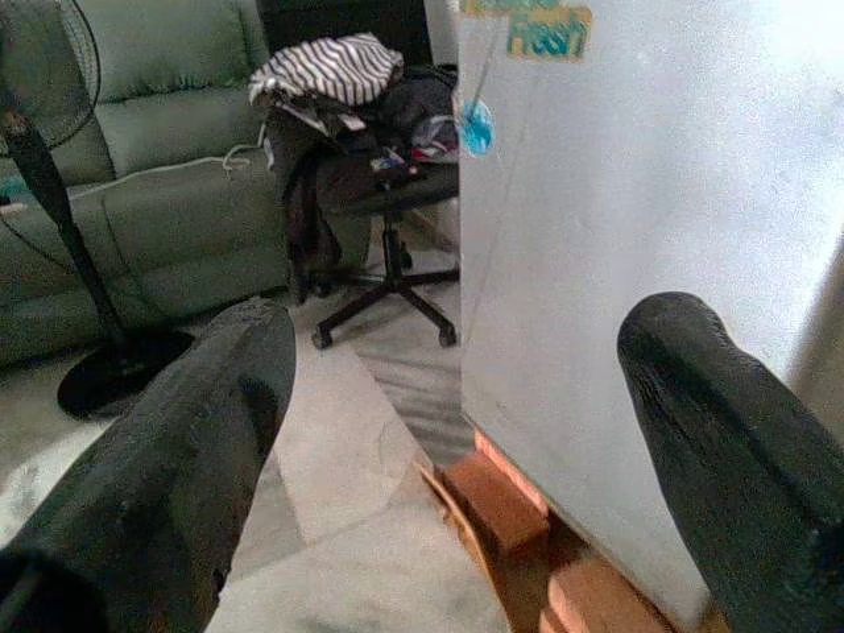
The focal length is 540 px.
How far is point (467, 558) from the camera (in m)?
0.90
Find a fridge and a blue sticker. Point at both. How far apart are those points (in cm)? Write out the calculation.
Fridge: pixel (654, 144), depth ~ 43.2 cm
Blue sticker: pixel (476, 119), depth ~ 62.2 cm
Difference across the image ~ 15.3 cm
Depth difference = 62.2 - 43.2 = 19.0 cm
Total distance = sqrt(difference across the image**2 + depth difference**2) = sqrt(15.3**2 + 19.0**2) = 24.4 cm
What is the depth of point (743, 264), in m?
0.40
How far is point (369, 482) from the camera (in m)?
1.05
